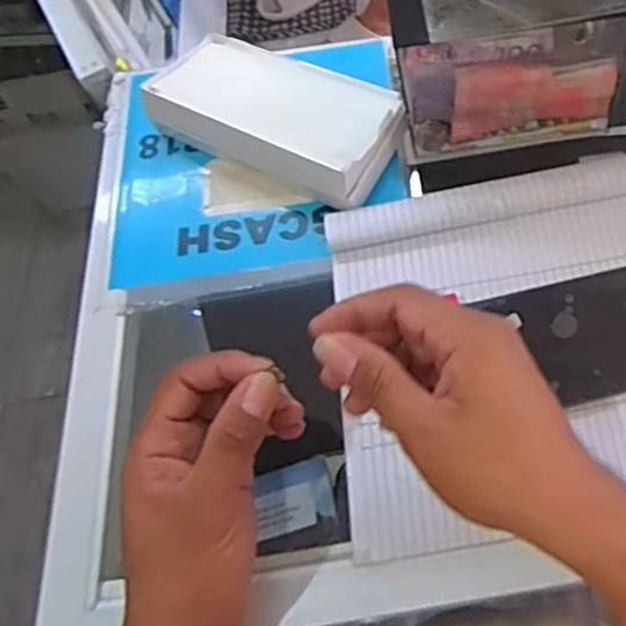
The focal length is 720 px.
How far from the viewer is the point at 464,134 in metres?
0.499

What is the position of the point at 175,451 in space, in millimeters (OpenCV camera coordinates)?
(-61, 61, 398)

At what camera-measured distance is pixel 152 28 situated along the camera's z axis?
141.7 centimetres

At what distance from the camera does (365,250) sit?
500 mm

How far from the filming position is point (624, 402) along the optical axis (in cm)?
43.4

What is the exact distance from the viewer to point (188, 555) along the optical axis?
37.1 centimetres

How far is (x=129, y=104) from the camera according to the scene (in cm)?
57.5

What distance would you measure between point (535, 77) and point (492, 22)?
70mm

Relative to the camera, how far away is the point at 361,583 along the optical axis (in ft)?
1.460

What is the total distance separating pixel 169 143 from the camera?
577mm

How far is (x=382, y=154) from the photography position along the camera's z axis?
509 millimetres

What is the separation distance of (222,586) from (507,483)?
0.489 feet

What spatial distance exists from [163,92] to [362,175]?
0.165 metres

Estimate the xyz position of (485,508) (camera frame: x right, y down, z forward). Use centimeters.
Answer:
(7.4, 7.7, 31.5)

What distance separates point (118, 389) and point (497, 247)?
10.24 inches

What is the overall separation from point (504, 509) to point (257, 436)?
12.5 cm

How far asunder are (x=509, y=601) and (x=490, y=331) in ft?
0.593

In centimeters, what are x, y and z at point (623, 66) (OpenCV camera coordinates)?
(20.8, -16.3, 43.6)
